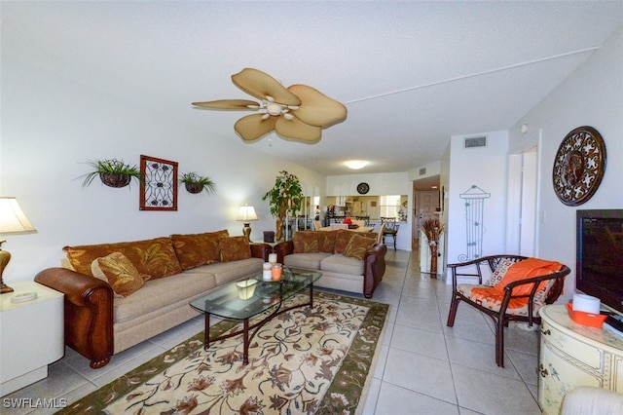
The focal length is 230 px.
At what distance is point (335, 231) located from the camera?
4234 millimetres

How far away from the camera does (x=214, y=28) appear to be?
1600 mm

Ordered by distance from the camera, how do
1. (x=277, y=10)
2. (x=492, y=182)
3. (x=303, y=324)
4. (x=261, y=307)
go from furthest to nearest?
(x=492, y=182), (x=303, y=324), (x=261, y=307), (x=277, y=10)

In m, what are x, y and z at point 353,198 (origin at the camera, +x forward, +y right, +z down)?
(8.60, 1.61, -0.35)

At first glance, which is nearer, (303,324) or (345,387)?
(345,387)

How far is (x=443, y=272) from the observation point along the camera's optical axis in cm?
440

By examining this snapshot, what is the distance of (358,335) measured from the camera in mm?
2240

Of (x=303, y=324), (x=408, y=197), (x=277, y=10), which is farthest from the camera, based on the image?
(x=408, y=197)

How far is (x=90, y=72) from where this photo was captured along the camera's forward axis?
219cm

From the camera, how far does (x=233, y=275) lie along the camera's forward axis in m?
2.97

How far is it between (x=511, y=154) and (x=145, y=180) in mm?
5339

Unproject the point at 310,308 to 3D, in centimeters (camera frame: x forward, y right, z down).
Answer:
(284, -2, 127)

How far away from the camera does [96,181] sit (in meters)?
2.54

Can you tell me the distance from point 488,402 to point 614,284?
3.41ft

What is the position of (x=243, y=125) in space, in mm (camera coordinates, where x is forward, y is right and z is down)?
(2188, -654, -795)

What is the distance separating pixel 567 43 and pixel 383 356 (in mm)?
2845

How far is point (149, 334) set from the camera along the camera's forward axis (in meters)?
2.05

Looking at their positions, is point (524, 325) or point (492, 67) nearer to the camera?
point (492, 67)

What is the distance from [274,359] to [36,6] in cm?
297

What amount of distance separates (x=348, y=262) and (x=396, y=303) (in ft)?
2.74

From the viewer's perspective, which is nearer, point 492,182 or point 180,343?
point 180,343

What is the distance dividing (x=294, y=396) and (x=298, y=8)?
2.50m

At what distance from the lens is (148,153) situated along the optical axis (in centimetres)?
300
